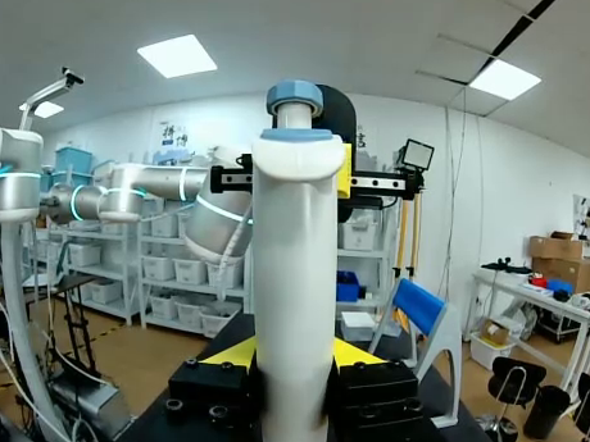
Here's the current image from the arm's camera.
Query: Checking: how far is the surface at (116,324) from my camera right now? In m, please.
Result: 2.27 m.
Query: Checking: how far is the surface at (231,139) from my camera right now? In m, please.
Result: 2.84 m.
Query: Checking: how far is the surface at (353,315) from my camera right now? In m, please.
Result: 0.93 m.
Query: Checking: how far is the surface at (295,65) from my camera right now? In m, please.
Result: 2.29 m.
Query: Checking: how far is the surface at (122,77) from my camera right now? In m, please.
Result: 2.18 m.
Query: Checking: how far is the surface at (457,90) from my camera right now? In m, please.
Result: 2.23 m.
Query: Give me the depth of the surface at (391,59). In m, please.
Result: 1.99 m.
